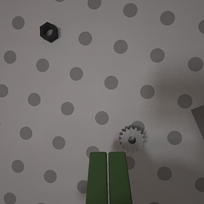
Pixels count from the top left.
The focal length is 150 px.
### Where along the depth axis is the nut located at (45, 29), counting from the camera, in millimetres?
160 mm.

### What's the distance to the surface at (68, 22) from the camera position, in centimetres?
16.2 cm.

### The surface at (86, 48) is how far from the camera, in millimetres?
161 mm.

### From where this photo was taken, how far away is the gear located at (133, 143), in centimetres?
14.9 cm.

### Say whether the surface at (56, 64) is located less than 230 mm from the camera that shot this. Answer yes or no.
Yes.

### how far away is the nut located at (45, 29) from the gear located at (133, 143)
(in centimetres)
14.6 cm.

